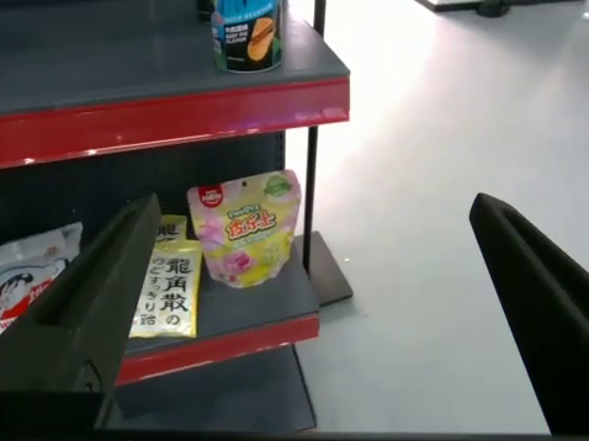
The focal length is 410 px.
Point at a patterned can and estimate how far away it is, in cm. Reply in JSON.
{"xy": [247, 19], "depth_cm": 34.3}
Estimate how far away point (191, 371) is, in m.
1.04
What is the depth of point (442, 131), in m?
1.97
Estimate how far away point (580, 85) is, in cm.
234.0
